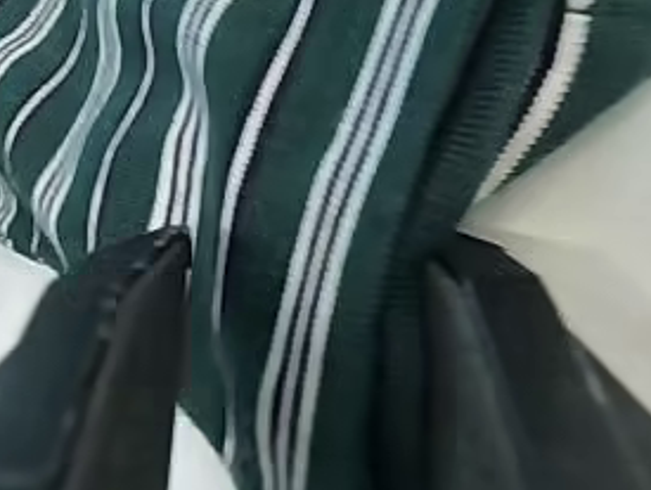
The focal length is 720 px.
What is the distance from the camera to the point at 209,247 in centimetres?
10.9

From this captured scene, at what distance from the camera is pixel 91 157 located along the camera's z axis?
5.51 inches

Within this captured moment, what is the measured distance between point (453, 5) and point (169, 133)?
0.179ft

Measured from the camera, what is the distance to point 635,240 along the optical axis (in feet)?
0.268

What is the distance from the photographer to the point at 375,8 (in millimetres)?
95

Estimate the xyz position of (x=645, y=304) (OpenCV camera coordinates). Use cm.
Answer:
(3.4, 0.6, 8.1)

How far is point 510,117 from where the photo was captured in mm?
85

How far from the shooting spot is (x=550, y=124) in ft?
0.278

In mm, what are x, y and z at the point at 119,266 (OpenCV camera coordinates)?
(-23, 2, 80)

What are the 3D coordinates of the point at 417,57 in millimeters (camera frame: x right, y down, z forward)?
(11, -23, 89)

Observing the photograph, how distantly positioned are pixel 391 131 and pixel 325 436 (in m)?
0.040

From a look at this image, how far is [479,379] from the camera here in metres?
0.068

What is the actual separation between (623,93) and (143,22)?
0.089 meters

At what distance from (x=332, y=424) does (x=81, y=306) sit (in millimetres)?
37

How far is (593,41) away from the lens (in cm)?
8.3

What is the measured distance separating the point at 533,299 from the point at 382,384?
23 mm

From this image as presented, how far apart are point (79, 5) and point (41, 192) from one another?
0.139 feet

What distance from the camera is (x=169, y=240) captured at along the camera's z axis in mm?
88
